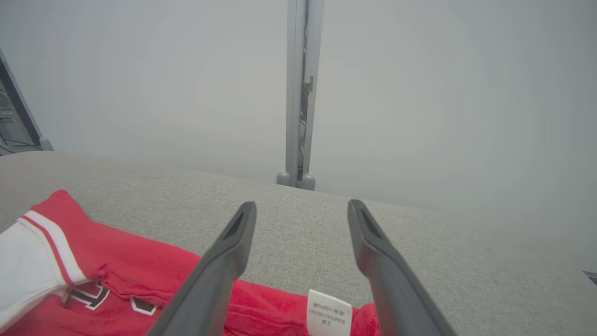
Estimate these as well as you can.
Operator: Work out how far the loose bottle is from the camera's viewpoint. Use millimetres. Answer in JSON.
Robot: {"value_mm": null}
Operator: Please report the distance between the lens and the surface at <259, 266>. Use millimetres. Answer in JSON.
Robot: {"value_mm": 226}
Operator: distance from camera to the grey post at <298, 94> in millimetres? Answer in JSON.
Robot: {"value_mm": 565}
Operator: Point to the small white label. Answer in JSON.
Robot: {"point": [329, 312]}
